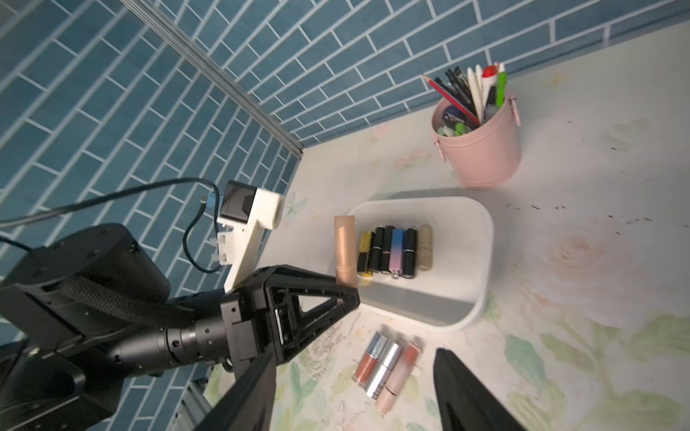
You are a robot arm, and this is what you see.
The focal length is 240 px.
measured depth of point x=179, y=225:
627 millimetres
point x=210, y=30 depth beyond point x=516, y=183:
233 millimetres
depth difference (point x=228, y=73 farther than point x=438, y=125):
336 millimetres
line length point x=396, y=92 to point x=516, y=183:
362 millimetres
